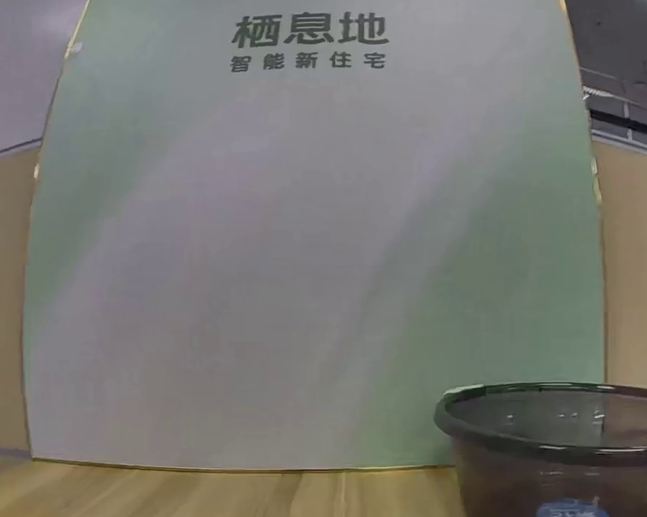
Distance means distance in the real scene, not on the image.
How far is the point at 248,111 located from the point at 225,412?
53.9cm

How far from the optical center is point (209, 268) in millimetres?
704

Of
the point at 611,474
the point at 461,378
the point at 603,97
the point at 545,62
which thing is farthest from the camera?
the point at 603,97

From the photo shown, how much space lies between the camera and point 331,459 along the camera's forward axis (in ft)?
2.079

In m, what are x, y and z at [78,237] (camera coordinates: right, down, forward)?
(-0.470, -0.062, 0.731)

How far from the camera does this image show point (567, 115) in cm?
72.7

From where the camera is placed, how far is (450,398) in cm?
50.7

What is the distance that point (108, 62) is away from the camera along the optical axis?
809 mm

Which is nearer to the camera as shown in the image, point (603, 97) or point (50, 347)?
point (50, 347)

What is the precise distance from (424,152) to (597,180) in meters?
0.353

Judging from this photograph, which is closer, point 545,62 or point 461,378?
point 461,378

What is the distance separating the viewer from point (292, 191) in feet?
2.373

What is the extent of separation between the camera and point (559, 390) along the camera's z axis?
561 millimetres

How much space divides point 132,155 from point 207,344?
0.395 meters

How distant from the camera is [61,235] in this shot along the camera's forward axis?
735mm

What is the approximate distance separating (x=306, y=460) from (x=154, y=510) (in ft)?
0.873

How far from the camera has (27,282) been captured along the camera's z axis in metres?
0.724

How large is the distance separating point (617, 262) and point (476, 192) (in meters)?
0.326

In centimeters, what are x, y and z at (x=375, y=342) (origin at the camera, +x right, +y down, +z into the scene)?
(8.5, 13.6, 66.6)

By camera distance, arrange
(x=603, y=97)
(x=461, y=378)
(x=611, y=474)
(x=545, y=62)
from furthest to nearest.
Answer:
(x=603, y=97) → (x=545, y=62) → (x=461, y=378) → (x=611, y=474)

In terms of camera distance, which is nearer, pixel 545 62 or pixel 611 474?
pixel 611 474

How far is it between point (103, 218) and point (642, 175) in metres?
1.108

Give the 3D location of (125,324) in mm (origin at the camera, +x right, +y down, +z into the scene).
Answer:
(-355, 100, 694)
